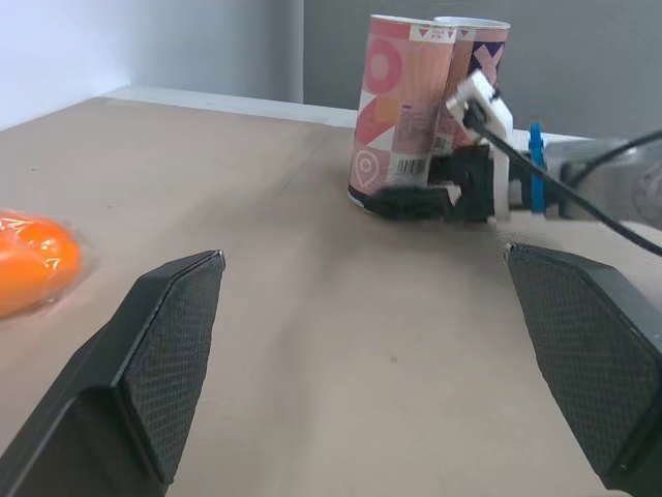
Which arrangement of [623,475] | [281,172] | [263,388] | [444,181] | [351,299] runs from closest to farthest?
[623,475] < [263,388] < [351,299] < [444,181] < [281,172]

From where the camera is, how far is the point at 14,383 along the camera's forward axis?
20.2 centimetres

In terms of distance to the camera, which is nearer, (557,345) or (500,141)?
(557,345)

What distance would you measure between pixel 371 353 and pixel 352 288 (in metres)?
0.059

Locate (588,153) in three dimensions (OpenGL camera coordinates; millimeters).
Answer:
(175, 64, -277)

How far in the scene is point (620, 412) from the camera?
2.47 inches

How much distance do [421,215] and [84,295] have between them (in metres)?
0.244

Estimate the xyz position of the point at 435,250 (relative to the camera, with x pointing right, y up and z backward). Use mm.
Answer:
(81, -2, -320)

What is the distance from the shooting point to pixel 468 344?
0.234 m

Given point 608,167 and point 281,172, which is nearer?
point 608,167

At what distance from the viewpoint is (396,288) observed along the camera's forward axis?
277 mm

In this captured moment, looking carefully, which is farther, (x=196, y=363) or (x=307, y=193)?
(x=307, y=193)

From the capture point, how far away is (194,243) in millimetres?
300

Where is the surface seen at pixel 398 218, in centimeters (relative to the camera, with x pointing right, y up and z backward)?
(5.7, 2.5, -35.4)

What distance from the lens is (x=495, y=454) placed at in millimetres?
178

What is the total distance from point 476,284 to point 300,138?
313 millimetres

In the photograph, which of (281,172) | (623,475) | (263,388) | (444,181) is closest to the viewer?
(623,475)

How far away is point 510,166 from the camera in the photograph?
288mm

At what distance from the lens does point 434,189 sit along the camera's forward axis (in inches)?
12.53

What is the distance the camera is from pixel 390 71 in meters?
0.295

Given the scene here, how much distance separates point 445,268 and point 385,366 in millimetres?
109

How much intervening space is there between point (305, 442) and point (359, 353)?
6.0cm

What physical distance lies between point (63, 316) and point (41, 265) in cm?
3.5
